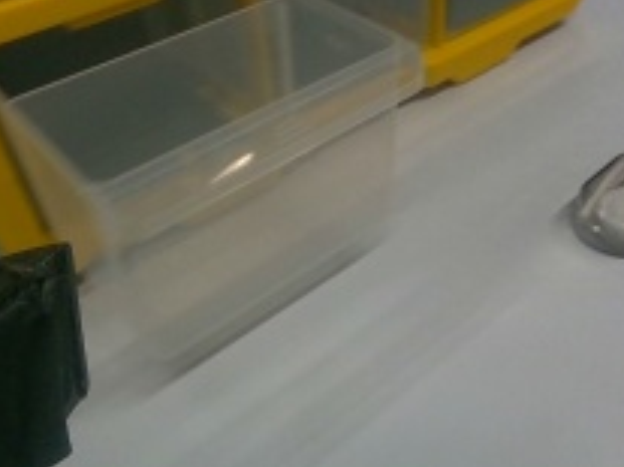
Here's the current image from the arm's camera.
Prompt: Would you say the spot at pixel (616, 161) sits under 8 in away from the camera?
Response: Nope

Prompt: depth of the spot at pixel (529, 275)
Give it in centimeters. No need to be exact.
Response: Approximately 28 cm

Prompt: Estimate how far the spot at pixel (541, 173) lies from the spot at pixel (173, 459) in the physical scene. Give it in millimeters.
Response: Approximately 223 mm

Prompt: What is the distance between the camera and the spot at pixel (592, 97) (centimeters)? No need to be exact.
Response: Approximately 38 cm

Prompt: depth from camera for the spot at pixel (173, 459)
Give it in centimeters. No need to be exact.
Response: Approximately 23 cm

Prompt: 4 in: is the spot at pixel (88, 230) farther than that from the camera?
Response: Yep

